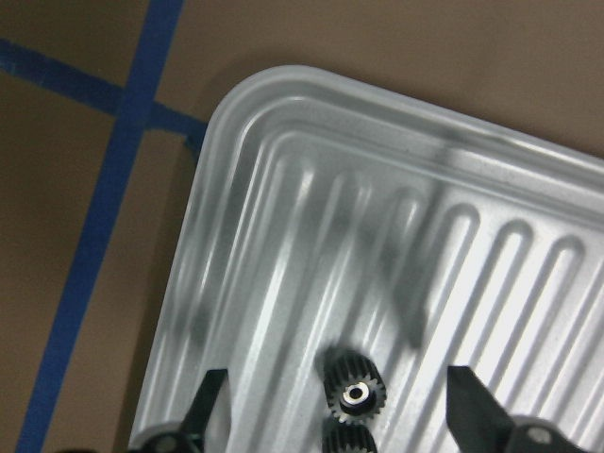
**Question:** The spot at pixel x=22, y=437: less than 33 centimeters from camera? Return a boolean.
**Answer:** true

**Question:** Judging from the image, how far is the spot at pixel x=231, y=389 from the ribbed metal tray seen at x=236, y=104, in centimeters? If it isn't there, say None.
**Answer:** 11

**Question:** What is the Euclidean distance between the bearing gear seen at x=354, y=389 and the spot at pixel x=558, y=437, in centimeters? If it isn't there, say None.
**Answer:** 7

